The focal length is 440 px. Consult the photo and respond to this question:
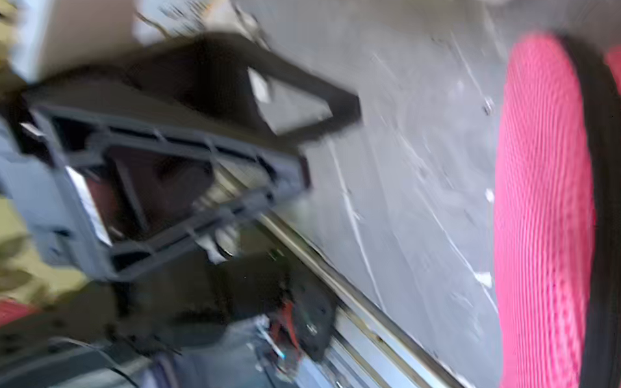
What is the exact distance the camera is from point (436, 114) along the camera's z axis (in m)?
0.33

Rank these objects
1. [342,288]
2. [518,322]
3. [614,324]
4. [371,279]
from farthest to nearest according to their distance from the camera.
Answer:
[342,288] > [371,279] > [518,322] > [614,324]

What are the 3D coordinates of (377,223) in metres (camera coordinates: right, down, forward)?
(0.063, 0.025, 0.398)

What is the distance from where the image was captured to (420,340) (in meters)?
0.35

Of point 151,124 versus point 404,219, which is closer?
point 151,124

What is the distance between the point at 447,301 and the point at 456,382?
0.06m

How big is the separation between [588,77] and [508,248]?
0.236ft

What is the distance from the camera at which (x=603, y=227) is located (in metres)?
0.11

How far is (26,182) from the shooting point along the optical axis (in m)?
0.20

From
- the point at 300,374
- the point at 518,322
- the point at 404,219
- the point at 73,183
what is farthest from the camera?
the point at 300,374

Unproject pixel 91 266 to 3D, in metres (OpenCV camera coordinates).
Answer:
(-0.079, 0.025, 0.203)

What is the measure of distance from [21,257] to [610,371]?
74.1 cm

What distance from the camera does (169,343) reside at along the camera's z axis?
43.9 centimetres

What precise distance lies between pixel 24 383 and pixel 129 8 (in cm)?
33.2

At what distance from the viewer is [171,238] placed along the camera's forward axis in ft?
0.64

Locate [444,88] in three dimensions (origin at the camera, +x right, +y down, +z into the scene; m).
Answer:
(0.103, -0.076, 0.319)

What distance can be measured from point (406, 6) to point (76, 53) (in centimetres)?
24.8

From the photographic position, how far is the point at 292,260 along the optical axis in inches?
19.79

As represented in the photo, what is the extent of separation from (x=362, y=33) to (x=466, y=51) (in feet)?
0.43

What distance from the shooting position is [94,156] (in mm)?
179

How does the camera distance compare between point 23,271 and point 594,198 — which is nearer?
point 594,198

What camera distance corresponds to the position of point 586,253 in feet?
0.38
